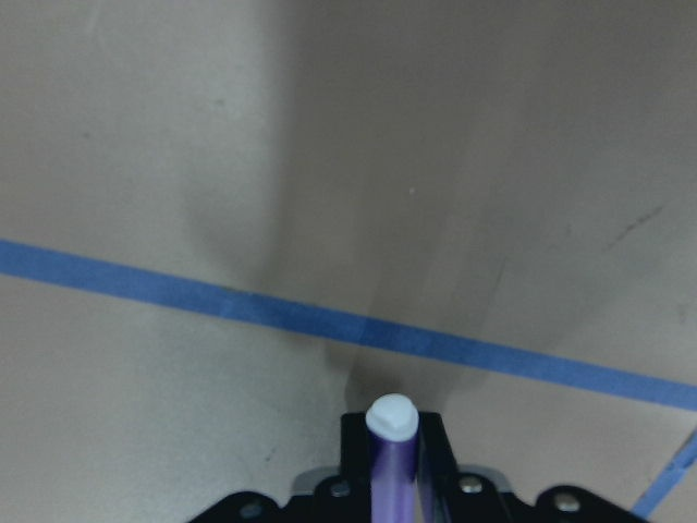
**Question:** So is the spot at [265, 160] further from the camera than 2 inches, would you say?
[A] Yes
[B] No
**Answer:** A

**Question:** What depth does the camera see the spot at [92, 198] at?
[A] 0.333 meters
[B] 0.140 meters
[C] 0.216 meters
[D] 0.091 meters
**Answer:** B

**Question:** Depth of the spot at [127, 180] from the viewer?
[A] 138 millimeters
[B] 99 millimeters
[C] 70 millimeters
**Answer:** A

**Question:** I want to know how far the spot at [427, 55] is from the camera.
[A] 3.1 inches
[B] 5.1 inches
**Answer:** B

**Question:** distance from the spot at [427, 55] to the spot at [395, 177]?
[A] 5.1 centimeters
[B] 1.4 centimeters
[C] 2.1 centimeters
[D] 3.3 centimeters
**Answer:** D

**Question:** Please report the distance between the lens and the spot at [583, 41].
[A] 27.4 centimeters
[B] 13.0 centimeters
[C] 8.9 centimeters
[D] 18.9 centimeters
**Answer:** B

